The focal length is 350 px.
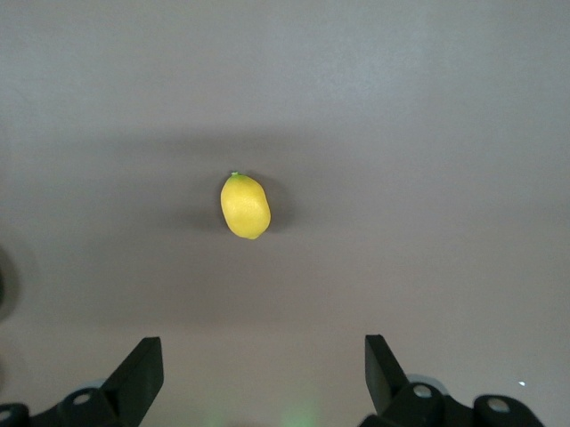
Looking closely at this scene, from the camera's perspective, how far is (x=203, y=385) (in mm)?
605

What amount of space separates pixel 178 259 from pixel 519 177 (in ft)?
1.651

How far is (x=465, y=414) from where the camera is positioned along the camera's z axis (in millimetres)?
100

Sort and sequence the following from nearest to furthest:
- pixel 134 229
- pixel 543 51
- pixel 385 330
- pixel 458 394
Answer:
pixel 543 51
pixel 134 229
pixel 385 330
pixel 458 394

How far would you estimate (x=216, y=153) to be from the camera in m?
0.472

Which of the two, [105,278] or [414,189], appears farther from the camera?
[105,278]

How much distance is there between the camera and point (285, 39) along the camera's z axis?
423 mm

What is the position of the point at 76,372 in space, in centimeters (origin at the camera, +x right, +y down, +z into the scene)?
(-37.4, 27.9, 60.4)

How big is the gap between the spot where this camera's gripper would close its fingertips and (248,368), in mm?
476

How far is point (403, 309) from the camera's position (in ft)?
1.780

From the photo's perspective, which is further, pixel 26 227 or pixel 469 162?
pixel 26 227

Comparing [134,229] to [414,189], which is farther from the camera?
[134,229]

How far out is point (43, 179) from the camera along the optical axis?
0.491m

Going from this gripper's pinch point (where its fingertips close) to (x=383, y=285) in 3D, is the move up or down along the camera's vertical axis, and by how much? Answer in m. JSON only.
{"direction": "down", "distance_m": 0.048}

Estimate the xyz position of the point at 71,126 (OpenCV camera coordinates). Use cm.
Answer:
(-29.4, -12.0, 46.6)

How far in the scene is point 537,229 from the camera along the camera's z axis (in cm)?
49.2

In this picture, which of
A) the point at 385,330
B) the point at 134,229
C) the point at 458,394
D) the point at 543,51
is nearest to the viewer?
the point at 543,51

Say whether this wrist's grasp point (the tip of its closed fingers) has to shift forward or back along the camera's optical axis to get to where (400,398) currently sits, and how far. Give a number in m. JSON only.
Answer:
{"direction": "back", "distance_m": 0.061}

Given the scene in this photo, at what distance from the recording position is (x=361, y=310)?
1.789 feet

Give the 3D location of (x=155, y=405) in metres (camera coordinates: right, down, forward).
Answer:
(-0.240, 0.347, 0.622)

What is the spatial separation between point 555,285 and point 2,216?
2.766 ft

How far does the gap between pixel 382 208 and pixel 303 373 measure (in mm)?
317

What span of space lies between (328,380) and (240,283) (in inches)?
9.34

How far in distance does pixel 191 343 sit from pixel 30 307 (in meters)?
0.270

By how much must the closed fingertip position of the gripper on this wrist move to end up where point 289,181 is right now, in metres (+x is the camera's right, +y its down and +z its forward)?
(0.014, -0.106, 0.319)

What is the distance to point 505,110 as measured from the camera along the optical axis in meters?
0.442

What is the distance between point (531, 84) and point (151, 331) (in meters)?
0.658
